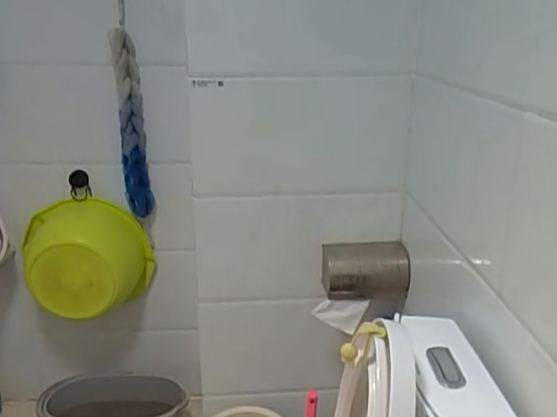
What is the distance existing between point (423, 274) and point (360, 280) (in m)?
0.156

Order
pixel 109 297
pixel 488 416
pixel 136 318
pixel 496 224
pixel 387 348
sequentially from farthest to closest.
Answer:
pixel 136 318
pixel 109 297
pixel 496 224
pixel 387 348
pixel 488 416

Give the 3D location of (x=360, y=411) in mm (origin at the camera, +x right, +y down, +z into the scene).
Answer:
(158, 389, 1075)

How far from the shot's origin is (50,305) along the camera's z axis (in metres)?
1.697

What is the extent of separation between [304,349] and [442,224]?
0.604 metres

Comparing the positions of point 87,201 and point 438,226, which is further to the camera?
point 87,201

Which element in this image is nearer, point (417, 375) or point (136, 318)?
point (417, 375)

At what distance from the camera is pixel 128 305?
1.924 metres

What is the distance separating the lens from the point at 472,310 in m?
1.334

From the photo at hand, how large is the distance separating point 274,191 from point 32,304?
1.107 m

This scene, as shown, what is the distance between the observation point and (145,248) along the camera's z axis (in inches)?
69.67

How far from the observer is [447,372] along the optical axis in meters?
0.880

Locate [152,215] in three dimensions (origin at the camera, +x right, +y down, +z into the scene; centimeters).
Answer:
(-39.6, 2.2, 176.4)

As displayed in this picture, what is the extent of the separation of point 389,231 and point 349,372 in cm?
50.9

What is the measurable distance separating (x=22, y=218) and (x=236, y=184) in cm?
76.7

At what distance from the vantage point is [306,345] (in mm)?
1697

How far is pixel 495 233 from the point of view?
129.7cm

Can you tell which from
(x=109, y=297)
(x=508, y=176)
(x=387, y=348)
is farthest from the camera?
(x=109, y=297)

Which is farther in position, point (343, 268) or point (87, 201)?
point (87, 201)

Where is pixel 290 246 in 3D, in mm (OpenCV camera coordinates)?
(33, 102, 1491)

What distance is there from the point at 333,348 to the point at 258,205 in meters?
0.473

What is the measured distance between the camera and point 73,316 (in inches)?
66.57

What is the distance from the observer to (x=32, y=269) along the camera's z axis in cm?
172.6
